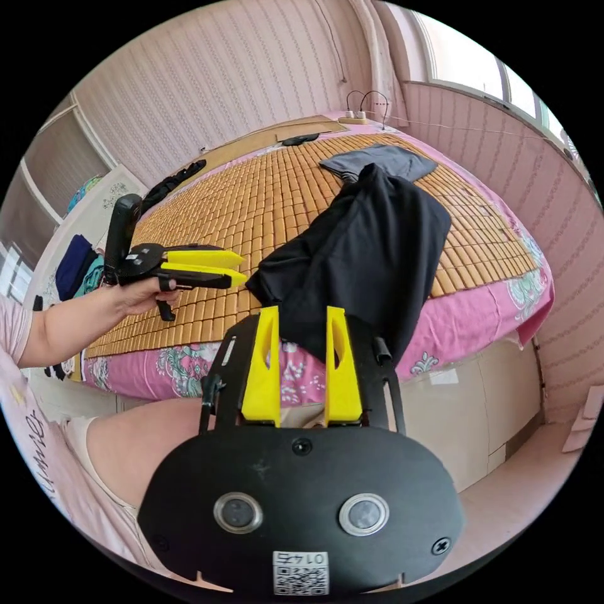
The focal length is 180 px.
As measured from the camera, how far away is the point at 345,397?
0.06 m

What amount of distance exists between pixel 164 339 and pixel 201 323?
0.340 ft

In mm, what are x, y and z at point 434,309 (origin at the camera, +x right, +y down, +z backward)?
(180, 2, -199)

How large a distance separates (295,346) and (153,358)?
30.5 centimetres

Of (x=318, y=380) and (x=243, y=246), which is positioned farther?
(x=243, y=246)

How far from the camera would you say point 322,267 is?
0.776 ft

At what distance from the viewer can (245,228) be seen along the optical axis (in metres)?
0.36

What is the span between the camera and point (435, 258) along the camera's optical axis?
0.655 feet

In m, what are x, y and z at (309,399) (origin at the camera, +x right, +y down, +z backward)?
(0.011, 0.125, -0.224)

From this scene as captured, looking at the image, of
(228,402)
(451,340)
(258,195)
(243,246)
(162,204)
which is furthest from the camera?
(162,204)

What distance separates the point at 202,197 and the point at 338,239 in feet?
2.04

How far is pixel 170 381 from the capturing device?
0.26 meters

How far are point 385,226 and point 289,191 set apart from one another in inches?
11.31

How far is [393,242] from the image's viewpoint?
21.7cm

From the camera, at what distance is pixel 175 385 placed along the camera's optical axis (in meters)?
0.25

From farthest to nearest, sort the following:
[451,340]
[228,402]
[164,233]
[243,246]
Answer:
[164,233], [243,246], [451,340], [228,402]

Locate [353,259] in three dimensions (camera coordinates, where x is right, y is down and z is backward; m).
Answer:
(0.071, -0.068, -0.231)

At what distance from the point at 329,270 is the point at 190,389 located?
0.29m

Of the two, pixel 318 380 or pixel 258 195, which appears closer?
pixel 318 380

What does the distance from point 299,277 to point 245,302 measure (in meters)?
0.10

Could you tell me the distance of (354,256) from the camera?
23.1 cm

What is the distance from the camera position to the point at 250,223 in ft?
1.19
